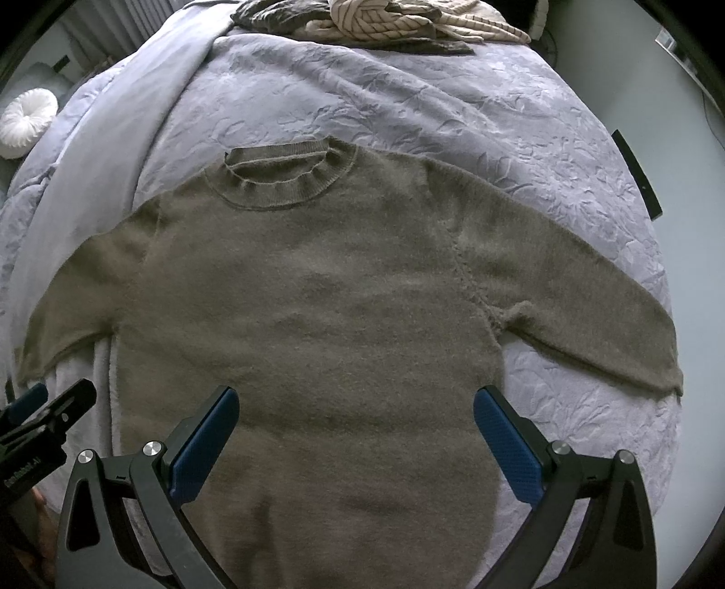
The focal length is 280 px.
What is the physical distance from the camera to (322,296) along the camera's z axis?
241 millimetres

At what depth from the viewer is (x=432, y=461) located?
0.20 metres

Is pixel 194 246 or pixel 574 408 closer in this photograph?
pixel 574 408

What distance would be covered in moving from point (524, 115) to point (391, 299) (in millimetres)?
335

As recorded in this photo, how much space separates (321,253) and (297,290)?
41mm

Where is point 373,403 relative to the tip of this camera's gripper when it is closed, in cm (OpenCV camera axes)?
(1.3, 4.0, 8.5)

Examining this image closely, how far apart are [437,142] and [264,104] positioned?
237 mm

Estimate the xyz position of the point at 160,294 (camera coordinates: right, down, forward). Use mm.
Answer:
(-211, -15, 247)

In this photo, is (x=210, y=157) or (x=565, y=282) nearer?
(x=565, y=282)

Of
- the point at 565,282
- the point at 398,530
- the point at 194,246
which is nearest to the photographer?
the point at 398,530

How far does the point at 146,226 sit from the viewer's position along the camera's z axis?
272 mm

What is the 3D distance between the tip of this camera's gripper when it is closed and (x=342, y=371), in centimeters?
9.6

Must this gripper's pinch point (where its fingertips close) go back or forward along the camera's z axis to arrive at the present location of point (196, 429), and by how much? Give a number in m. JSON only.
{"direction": "back", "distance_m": 0.051}

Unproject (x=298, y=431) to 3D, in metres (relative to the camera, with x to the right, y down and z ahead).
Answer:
(-0.047, 0.102, 0.212)

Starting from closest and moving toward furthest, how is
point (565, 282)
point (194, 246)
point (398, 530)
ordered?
point (398, 530) → point (565, 282) → point (194, 246)

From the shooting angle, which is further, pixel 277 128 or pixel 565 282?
pixel 277 128

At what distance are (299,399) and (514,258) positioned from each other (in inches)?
9.34

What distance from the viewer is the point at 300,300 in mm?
241

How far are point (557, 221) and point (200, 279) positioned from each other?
38.8cm

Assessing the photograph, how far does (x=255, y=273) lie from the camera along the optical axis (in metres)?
0.25

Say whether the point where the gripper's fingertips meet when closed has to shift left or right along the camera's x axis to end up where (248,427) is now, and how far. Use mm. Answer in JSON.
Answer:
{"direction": "left", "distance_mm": 94}

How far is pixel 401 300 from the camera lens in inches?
9.34

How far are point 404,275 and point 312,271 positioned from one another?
3.23 inches

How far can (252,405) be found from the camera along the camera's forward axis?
0.22 m

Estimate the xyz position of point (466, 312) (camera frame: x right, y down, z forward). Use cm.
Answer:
(9.7, 0.3, 23.1)

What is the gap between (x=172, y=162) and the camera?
0.29m

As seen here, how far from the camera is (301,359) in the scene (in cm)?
22.8
